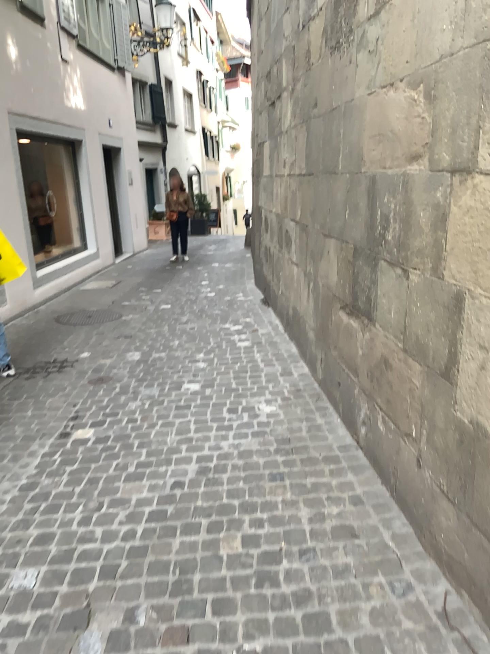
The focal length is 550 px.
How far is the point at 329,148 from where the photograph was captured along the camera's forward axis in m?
3.16

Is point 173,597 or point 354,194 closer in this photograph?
point 173,597

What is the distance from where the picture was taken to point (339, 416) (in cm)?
317

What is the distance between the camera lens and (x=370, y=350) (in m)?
2.62

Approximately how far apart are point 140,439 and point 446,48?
242 centimetres

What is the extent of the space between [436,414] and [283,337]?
117 inches

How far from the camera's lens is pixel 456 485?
1.77 m

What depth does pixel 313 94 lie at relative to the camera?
3457mm

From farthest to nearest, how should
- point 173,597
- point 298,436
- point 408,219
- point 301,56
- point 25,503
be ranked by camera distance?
point 301,56 → point 298,436 → point 25,503 → point 408,219 → point 173,597

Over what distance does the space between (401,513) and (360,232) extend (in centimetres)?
132

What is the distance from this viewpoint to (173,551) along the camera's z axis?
2162 millimetres

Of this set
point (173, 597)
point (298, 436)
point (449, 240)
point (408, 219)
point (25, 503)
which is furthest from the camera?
point (298, 436)

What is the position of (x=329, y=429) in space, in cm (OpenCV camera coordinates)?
(48, 62, 308)

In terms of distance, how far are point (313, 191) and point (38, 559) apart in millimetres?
2602

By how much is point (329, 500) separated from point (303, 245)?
2072mm

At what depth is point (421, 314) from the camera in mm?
2008

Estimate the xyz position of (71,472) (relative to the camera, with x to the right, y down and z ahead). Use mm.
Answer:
(-894, 791, 2830)

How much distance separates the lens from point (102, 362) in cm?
451

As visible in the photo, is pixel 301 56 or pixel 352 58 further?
pixel 301 56

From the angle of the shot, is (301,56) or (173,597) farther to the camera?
(301,56)

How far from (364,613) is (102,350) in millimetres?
3539

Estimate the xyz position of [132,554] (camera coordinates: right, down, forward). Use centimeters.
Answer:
(-44, 93, 217)

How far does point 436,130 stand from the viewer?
5.97 ft
